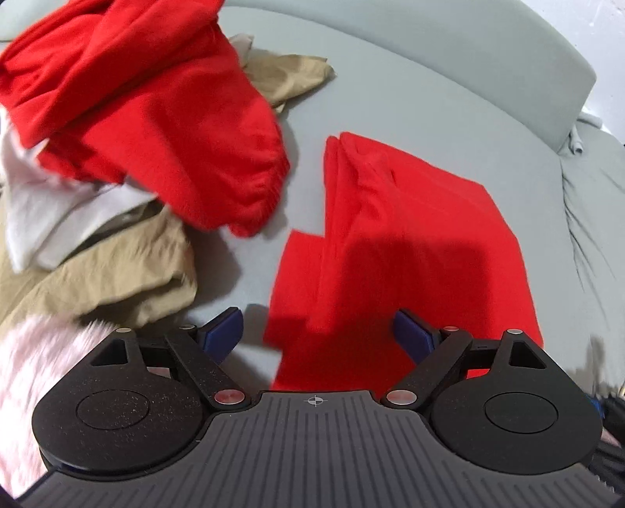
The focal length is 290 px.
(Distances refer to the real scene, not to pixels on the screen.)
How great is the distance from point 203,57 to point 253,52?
8.26 inches

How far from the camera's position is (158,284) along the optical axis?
0.408 feet

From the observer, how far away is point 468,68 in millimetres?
440

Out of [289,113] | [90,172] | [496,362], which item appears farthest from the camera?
[289,113]

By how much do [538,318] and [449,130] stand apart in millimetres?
264

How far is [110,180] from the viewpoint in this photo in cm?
12.4

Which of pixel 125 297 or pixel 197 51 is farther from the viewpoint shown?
pixel 197 51

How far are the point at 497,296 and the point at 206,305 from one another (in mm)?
215

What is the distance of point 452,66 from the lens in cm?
44.7

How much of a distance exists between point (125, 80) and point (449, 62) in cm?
55.6

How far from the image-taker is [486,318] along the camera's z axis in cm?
19.2

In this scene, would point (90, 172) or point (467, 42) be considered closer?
point (90, 172)

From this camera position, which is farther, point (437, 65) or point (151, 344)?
point (437, 65)

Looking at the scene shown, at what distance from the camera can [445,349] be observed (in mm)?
83

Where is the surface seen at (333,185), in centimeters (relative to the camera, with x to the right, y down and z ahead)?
(1.1, -4.7, 22.2)

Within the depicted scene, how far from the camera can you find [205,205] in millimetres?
134

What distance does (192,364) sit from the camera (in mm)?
74

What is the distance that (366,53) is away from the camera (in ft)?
1.330

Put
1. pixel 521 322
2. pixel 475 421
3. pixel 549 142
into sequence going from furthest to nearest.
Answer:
pixel 549 142 > pixel 521 322 > pixel 475 421

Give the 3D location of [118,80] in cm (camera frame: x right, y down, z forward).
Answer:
(-10.1, -8.3, 10.2)

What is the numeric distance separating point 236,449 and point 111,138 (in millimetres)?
136

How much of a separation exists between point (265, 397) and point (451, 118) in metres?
0.429

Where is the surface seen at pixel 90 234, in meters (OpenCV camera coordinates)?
(-0.125, -0.007, 0.124)
